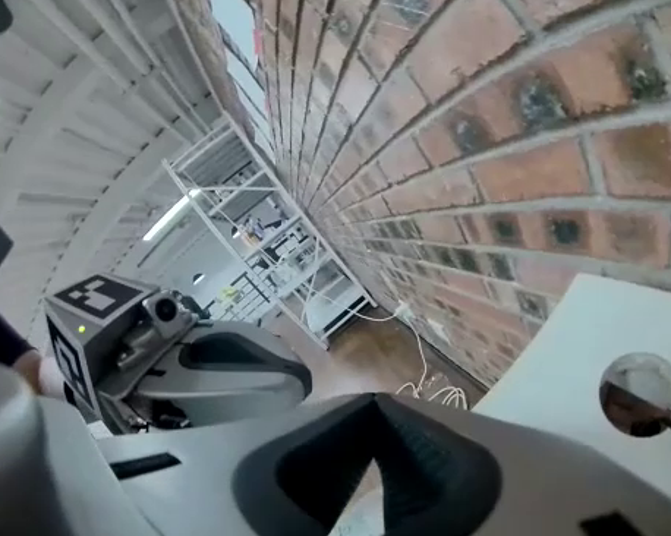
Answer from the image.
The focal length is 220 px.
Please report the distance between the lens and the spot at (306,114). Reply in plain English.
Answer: Relative to the camera, the spot at (306,114) sits at a depth of 45.9cm.
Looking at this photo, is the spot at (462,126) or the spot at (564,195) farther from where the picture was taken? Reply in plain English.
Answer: Looking at the spot at (462,126) and the spot at (564,195), the one further back is the spot at (462,126).
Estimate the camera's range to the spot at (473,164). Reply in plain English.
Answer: The distance from the camera to the spot at (473,164) is 19.0cm.
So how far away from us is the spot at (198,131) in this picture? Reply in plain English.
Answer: The spot at (198,131) is at a depth of 222.6cm.
